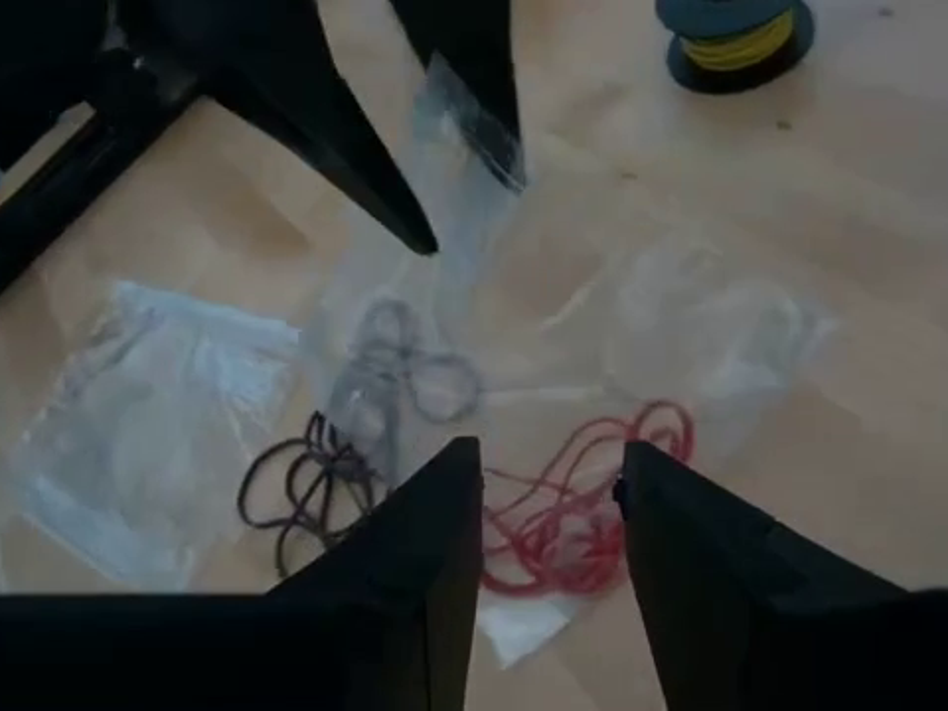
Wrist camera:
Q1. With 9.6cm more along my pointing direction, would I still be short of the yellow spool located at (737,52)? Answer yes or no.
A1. yes

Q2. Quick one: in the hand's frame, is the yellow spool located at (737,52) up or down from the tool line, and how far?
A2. 8.4cm up

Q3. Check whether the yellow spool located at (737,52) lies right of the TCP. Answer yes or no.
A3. yes

